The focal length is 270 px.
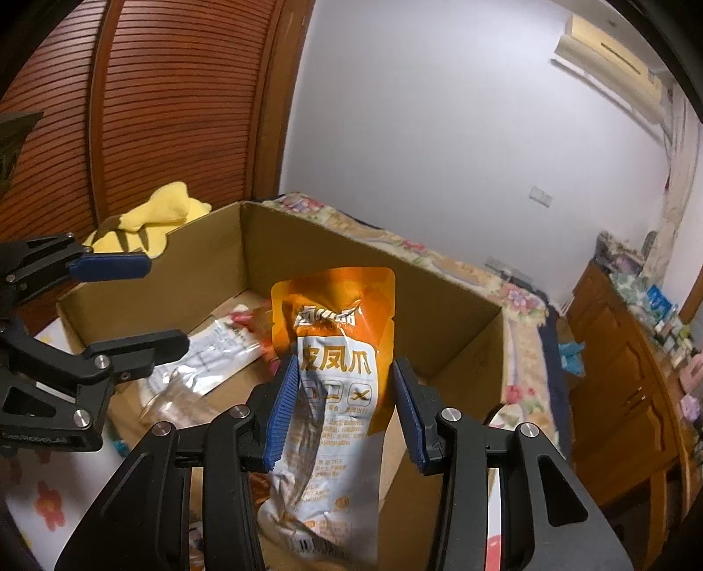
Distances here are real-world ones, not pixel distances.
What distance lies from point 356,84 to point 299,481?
6.883 ft

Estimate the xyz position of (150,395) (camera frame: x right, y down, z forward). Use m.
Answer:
(-0.181, 0.097, 0.191)

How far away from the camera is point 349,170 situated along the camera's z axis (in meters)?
1.90

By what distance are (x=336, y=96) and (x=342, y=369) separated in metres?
2.10

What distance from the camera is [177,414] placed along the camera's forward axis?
0.18 m

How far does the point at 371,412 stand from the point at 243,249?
0.908 ft

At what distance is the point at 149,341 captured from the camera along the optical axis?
9.6 centimetres

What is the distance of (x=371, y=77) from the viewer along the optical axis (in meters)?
1.44

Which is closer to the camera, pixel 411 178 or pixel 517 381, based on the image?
pixel 517 381

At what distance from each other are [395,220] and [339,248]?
1803mm

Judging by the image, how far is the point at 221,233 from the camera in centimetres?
27.9

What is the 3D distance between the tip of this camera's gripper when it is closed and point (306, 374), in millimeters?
25

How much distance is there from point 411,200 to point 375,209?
298 mm

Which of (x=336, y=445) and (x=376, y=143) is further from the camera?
(x=376, y=143)

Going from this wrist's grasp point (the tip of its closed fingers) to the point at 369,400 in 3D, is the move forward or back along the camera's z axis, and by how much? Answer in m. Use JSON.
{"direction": "back", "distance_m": 0.023}

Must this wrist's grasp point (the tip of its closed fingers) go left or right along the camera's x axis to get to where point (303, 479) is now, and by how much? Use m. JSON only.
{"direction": "left", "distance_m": 0.018}

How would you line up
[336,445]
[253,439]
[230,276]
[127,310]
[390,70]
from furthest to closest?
[390,70]
[230,276]
[127,310]
[336,445]
[253,439]

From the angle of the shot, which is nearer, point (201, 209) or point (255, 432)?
point (255, 432)

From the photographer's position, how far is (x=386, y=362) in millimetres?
117

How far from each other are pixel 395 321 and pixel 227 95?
3.359 feet

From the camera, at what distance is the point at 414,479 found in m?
0.17

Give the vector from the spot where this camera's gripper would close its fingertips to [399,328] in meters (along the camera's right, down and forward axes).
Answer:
(0.056, 0.003, 0.147)

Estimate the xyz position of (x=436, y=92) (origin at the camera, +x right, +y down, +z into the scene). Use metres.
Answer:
(0.597, -1.291, 1.333)

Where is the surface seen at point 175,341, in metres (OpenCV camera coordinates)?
(-0.080, 0.024, 0.109)

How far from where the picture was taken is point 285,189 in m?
2.22

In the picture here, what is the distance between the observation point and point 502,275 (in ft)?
5.79

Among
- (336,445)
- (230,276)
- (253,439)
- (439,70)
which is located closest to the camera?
(253,439)
